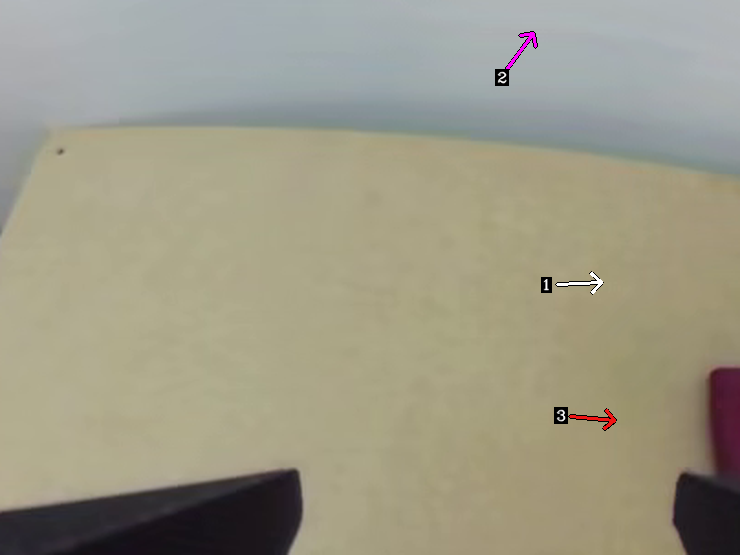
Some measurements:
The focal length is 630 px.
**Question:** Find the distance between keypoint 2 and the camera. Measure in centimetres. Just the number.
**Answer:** 42.9

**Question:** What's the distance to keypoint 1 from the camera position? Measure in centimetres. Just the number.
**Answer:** 41.7

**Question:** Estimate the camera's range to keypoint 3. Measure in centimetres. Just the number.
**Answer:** 36.4

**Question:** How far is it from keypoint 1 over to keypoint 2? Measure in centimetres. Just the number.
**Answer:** 19.0

